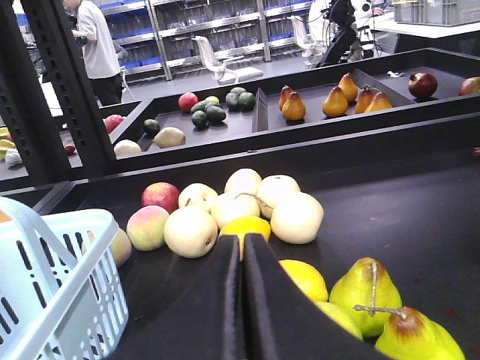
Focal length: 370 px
Prompt: How far forward is the basket at pixel column 64, row 310, measured from the fingertips along where the gripper points?
[A] 8.3 cm [B] 16.5 cm
Response: B

Prompt: Based on the wrist camera image, which vertical direction must the end effector shift to point directly at the yellow round fruit at pixel column 307, row 277?
[A] down [B] up
Response: A

Prompt: Need to align with the basket at pixel column 64, row 310: what's my horizontal and vertical correction?
[A] 15.2 cm to the right, then 16.5 cm up [B] 15.2 cm to the left, then 16.5 cm down [C] 15.2 cm to the left, then 16.5 cm up [D] 15.2 cm to the right, then 16.5 cm down
Response: B

Prompt: Which way is the yellow round fruit at pixel column 307, row 277, left or right of the gripper jaws?
[A] left [B] right
Response: B

Prompt: What forward distance along the approach axis separates the fingertips from the yellow round fruit at pixel column 307, row 277?
[A] 26.0 cm [B] 14.2 cm
Response: A

